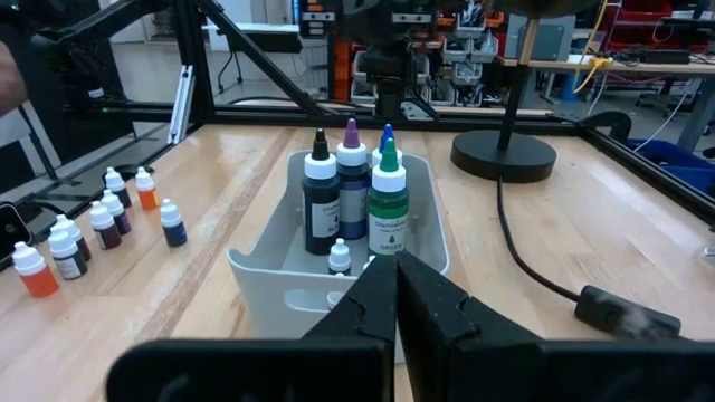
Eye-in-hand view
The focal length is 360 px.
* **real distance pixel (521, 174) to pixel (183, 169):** 47.7 cm
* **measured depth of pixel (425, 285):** 8.0 cm
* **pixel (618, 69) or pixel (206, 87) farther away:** Pixel (618, 69)
